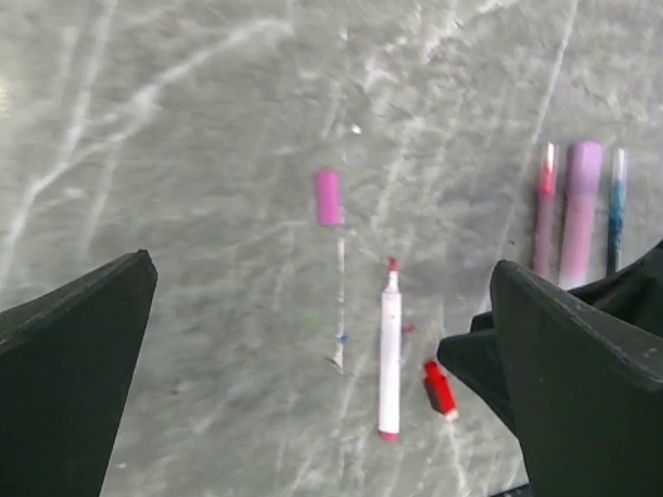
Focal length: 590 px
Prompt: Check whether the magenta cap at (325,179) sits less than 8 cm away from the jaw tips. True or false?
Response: false

